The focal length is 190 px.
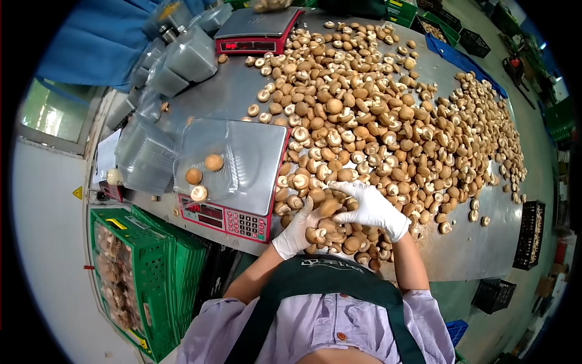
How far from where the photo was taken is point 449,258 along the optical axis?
0.428 meters

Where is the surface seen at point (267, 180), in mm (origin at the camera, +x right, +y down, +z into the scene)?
(-69, -14, 421)

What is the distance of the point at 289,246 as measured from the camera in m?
0.379

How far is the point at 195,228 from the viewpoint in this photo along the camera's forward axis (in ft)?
1.752

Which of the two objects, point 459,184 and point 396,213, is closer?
point 396,213

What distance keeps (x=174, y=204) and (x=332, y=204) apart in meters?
0.528

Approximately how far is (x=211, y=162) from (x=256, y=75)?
381 mm

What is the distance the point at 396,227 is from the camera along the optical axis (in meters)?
0.296

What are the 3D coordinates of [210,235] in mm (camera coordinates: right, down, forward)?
(-274, 155, 524)

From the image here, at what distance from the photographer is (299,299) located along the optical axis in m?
0.225

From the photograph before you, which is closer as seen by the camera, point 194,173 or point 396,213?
point 396,213

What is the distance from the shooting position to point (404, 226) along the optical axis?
298 millimetres

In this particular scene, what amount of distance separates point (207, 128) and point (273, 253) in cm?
36.7

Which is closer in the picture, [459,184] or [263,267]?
[263,267]

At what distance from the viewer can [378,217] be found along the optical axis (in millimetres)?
306

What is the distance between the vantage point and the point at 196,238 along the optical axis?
70.9 cm

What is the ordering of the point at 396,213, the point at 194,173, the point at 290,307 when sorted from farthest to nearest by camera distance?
the point at 194,173, the point at 396,213, the point at 290,307

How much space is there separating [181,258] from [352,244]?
0.586 m

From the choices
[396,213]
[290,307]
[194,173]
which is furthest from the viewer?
[194,173]

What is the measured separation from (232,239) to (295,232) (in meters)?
0.245

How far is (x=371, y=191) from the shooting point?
1.053ft

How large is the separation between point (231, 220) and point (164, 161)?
0.866ft

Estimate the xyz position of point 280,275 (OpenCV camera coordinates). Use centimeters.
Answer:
(-2.9, 15.2, 29.2)
